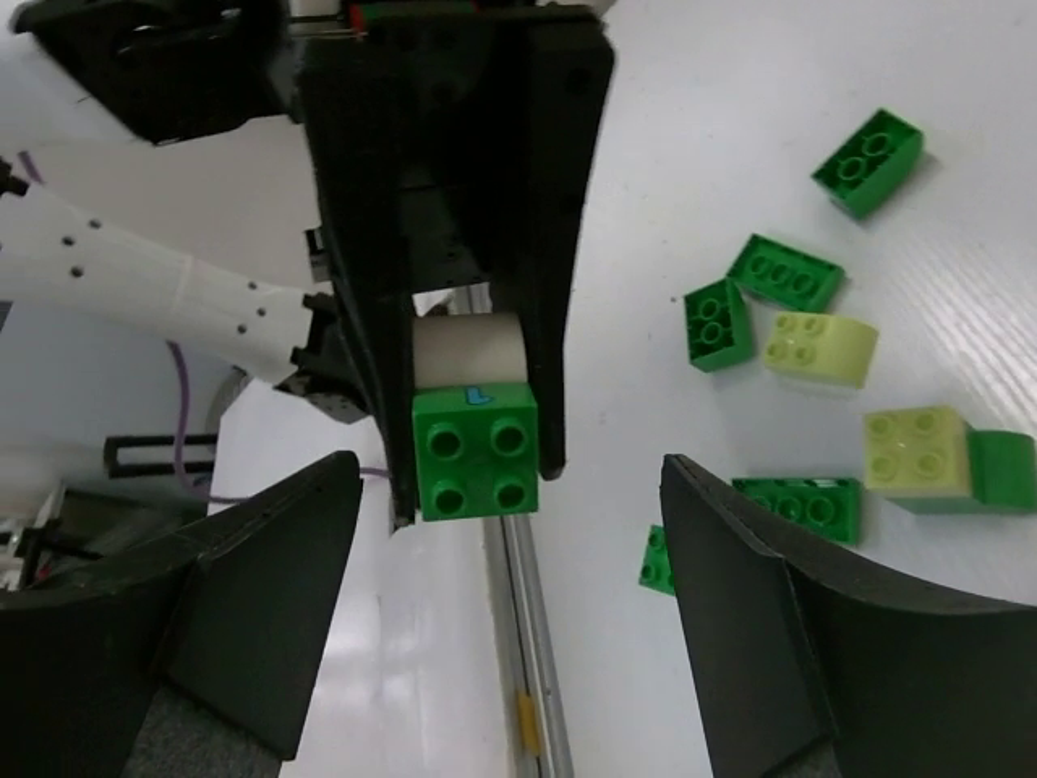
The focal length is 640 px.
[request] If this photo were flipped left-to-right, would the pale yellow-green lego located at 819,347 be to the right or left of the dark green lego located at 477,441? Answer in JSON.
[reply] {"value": "left"}
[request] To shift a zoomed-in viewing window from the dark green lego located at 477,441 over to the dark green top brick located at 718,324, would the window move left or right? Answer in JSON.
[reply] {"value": "right"}
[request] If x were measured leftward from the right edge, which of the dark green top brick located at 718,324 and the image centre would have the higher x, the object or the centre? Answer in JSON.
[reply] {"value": "the centre"}
